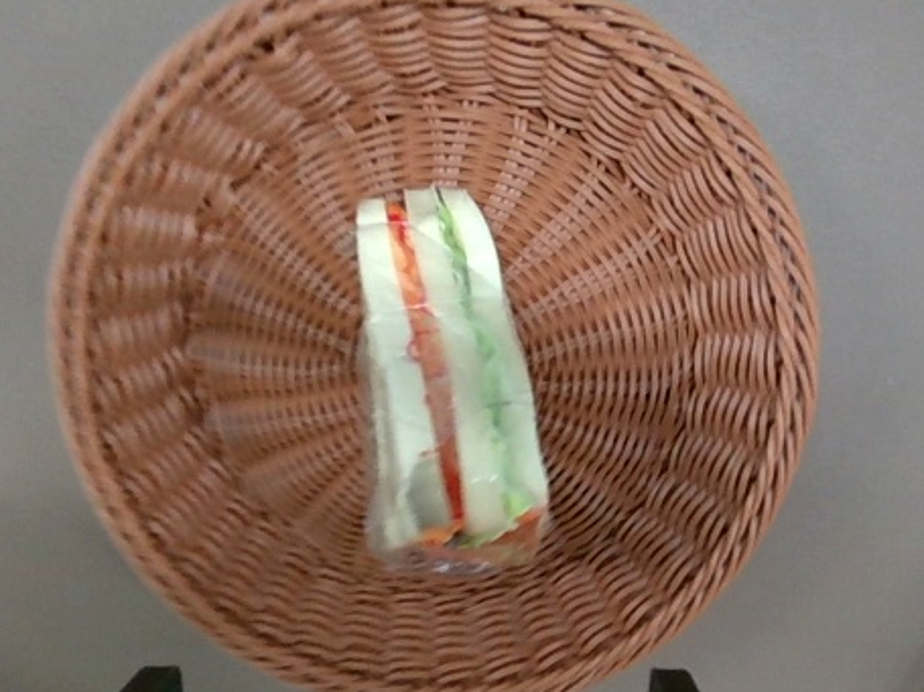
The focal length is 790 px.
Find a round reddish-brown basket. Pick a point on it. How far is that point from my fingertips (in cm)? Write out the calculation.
Where the fingertips would meet: at (422, 680), depth ≈ 16.3 cm
Round reddish-brown basket: at (679, 238), depth ≈ 32.0 cm
Forward = object depth - fingertip depth = 32.0 - 16.3 = 15.7 cm
Right of the fingertips ≈ 9.3 cm
Down from the fingertips ≈ -13.0 cm
Straight-line distance = √(forward² + right² + down²) = √(15.7² + 9.3² + (-13.0)²) = 22.4 cm
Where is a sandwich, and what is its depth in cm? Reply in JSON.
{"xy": [445, 408], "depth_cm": 24.9}
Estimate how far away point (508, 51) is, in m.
0.289
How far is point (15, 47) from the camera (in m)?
0.327
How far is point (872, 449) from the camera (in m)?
0.354
